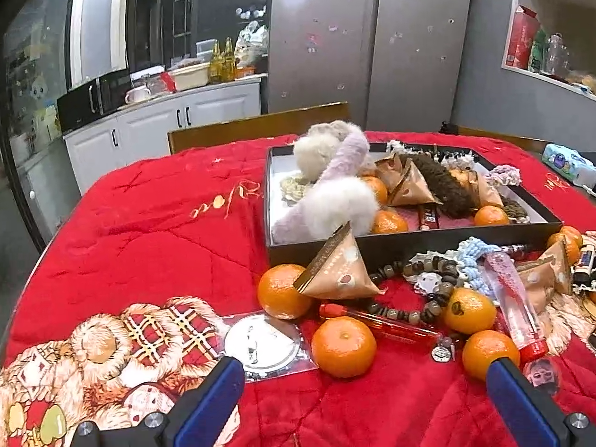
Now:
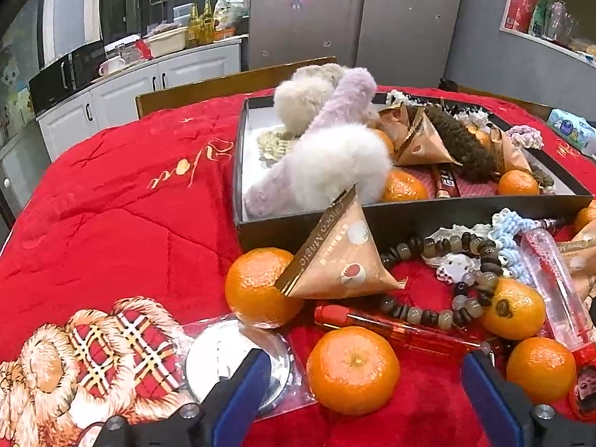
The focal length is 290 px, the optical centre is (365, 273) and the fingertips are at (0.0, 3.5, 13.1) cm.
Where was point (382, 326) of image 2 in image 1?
[366, 319]
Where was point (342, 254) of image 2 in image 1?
[339, 267]
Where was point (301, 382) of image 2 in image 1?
[307, 355]
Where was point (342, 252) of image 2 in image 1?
[339, 267]
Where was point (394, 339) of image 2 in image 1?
[375, 328]
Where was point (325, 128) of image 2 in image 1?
[330, 180]
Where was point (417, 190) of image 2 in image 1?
[399, 225]
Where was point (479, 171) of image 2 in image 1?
[458, 207]
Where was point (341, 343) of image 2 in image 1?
[335, 325]
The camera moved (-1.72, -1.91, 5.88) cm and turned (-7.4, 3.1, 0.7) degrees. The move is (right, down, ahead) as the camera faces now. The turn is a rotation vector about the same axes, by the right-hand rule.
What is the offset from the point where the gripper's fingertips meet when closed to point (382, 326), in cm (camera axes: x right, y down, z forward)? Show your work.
In image 1: (366, 319)
Lens distortion: small
Corrected for the turn = (366, 319) rotated by (7.4, -3.1, -0.7) degrees = (351, 281)
Parallax in y = 281 − 326 = -45 px
Pixels from centre = 281 − 273 = 8 px
Depth = (focal length × move down − pixels from centre × move ahead) ÷ parallax = (290 × (-1.91) − 8 × 5.88) ÷ (-45) = (-553.9 − 47.04) ÷ (-45) = -600.94 ÷ (-45) = 13.4 cm
Right of the camera = (x − centre x) × depth ÷ focal length = (382 − 365) × 13.4 ÷ 290 = 0.8 cm
Down from the camera = (y − centre y) × depth ÷ focal length = (326 − 273) × 13.4 ÷ 290 = 2.4 cm
Offset = (right, down, depth) − fingertips = (0.8, 2.4, 13.4) − (0.0, 3.5, 13.1) = (0.8, -1.1, 0.3) cm
Would closing now pinch that exact spot? maybe
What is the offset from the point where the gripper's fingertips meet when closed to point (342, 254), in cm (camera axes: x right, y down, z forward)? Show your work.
In image 1: (339, 267)
Lens distortion: small
Corrected for the turn = (339, 267) rotated by (7.4, -3.1, -0.7) degrees = (322, 229)
Parallax in y = 229 − 254 = -25 px
Pixels from centre = 229 − 273 = -44 px
Depth = (focal length × move down − pixels from centre × move ahead) ÷ parallax = (290 × (-1.91) − (-44) × 5.88) ÷ (-25) = (-553.9 − (-258.72)) ÷ (-25) = -295.18 ÷ (-25) = 11.8 cm
Right of the camera = (x − centre x) × depth ÷ focal length = (342 − 365) × 11.8 ÷ 290 = -0.9 cm
Down from the camera = (y − centre y) × depth ÷ focal length = (254 − 273) × 11.8 ÷ 290 = -0.8 cm
Offset = (right, down, depth) − fingertips = (-0.9, -0.8, 11.8) − (0.0, 3.5, 13.1) = (-0.9, -4.3, -1.3) cm
Would closing now pinch that exact spot? no
